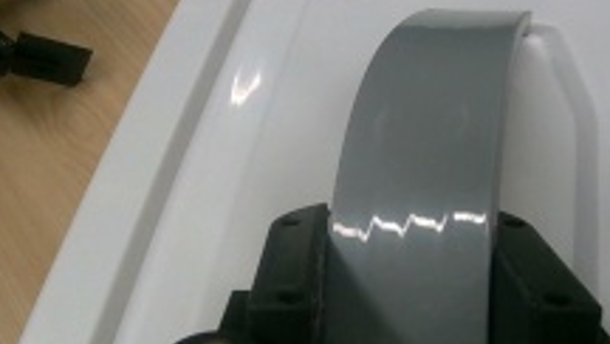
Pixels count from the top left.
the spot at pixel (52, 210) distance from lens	32.3 cm
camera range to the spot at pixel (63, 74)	34.7 cm
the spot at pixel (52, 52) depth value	34.1 cm
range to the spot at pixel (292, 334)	7.0 cm
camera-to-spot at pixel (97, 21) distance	40.1 cm
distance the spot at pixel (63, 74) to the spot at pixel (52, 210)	7.7 cm
